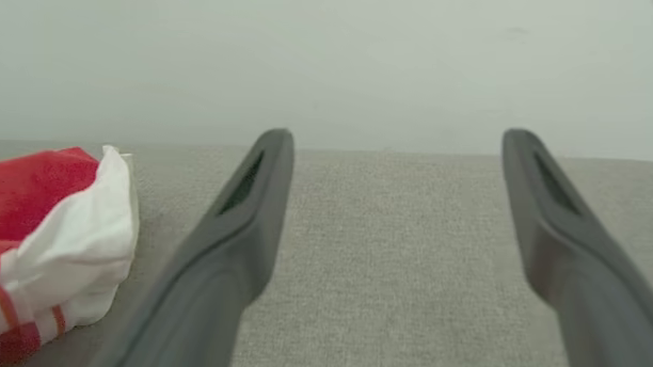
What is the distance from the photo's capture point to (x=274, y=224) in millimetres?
95

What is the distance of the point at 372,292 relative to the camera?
0.984 ft

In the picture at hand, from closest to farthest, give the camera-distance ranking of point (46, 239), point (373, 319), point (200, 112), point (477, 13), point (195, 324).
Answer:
1. point (195, 324)
2. point (46, 239)
3. point (373, 319)
4. point (477, 13)
5. point (200, 112)

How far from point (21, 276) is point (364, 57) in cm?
43.1

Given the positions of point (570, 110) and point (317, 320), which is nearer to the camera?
point (317, 320)

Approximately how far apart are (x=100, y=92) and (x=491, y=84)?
475 millimetres

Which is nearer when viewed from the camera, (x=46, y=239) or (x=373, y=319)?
(x=46, y=239)

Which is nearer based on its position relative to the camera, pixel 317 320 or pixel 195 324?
pixel 195 324

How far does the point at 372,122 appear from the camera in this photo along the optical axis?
24.93 inches

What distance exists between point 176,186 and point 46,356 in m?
0.157

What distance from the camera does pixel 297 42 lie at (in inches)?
23.38

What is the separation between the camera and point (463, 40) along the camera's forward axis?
0.565 meters

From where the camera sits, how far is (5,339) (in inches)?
10.31

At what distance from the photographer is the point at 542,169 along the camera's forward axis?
0.090 meters

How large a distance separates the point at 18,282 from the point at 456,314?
8.18 inches

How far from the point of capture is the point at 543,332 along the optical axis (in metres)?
0.274

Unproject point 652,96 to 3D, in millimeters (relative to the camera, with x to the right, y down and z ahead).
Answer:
(386, -101, 567)

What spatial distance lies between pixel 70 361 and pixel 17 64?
0.510 m

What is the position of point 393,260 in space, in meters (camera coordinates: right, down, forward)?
(0.041, 0.047, 0.323)

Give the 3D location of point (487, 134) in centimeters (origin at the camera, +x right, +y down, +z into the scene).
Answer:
(19.7, -5.9, 62.1)

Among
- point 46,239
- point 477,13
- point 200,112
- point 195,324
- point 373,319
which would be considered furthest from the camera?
point 200,112

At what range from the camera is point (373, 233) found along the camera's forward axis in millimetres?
346

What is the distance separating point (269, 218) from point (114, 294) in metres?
0.230
